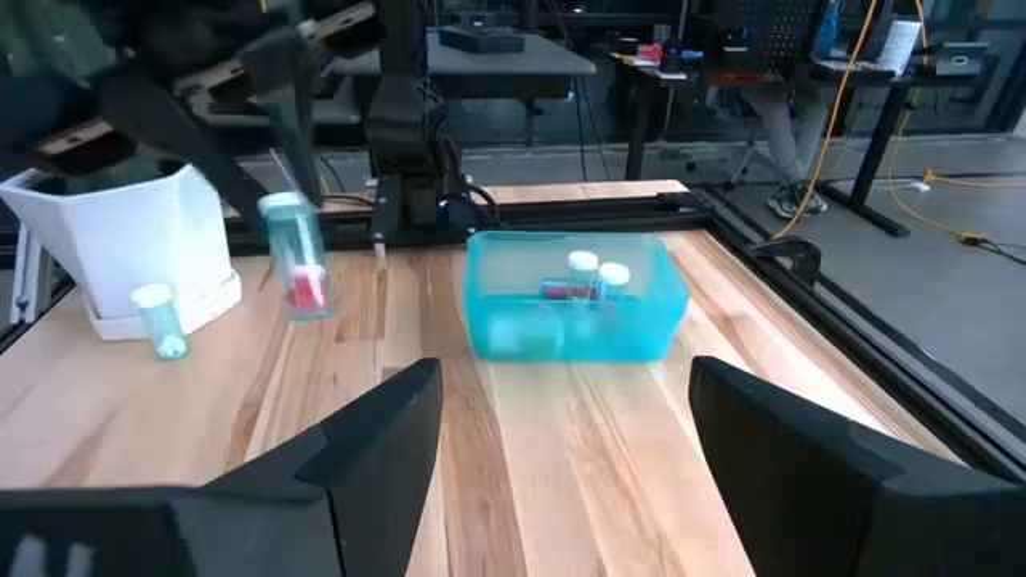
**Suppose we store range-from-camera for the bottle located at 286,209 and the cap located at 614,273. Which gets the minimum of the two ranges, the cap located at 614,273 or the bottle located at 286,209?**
The bottle.

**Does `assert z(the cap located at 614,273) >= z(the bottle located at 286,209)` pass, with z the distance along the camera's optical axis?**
Yes.

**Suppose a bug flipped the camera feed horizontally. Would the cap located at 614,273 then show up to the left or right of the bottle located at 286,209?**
Left.

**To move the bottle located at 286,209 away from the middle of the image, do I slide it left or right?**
Left.

